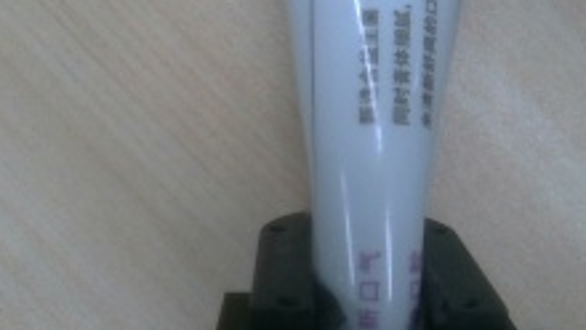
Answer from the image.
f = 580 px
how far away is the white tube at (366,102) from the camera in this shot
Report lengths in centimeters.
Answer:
approximately 7.3 centimeters
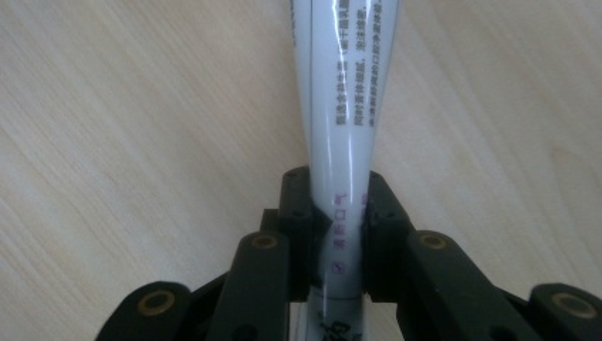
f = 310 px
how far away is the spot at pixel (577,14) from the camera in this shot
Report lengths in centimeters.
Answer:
approximately 13.3 centimeters
